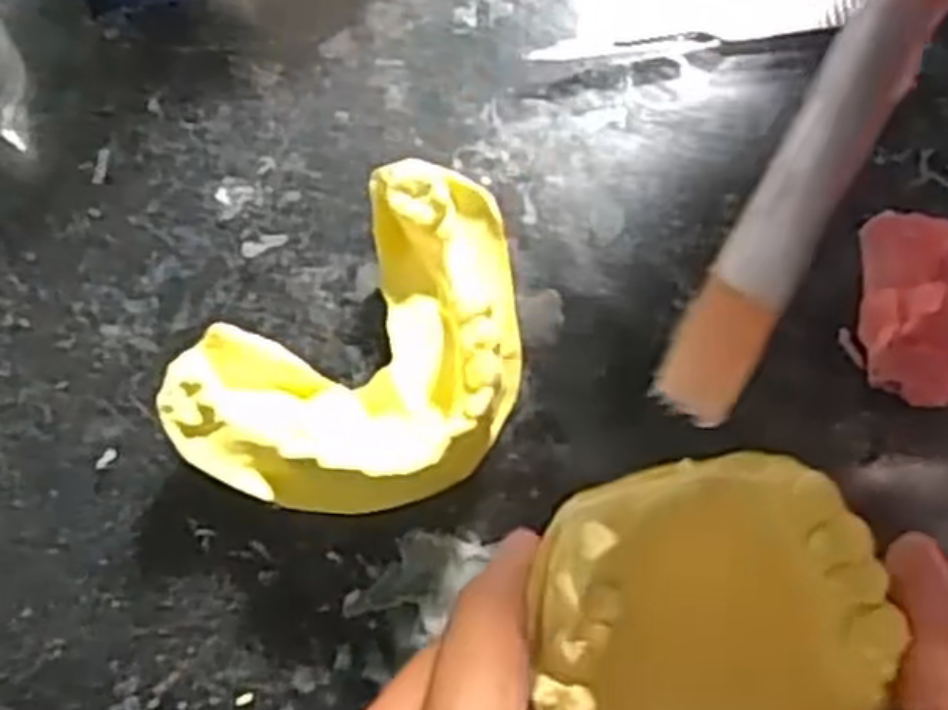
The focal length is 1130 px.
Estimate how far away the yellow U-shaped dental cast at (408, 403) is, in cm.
20.6
